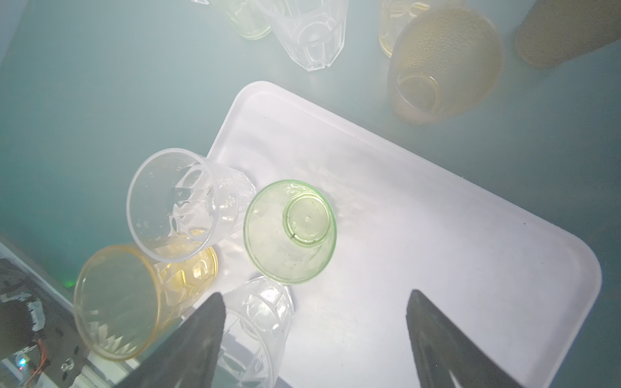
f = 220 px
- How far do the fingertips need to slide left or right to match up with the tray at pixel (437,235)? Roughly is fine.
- Right: 13 centimetres
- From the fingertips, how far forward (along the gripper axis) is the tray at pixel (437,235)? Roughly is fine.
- 11 centimetres
